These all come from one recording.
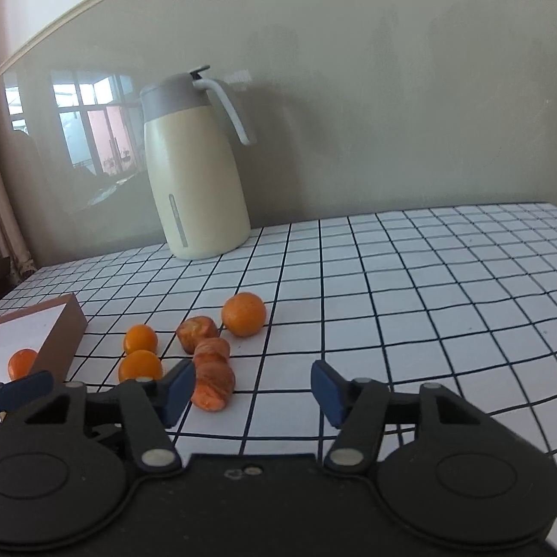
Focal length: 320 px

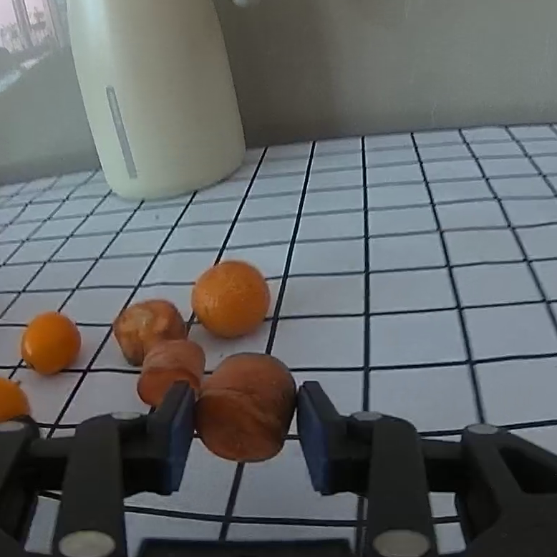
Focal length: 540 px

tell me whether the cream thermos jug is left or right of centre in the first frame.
left
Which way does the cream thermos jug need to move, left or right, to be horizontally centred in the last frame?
right
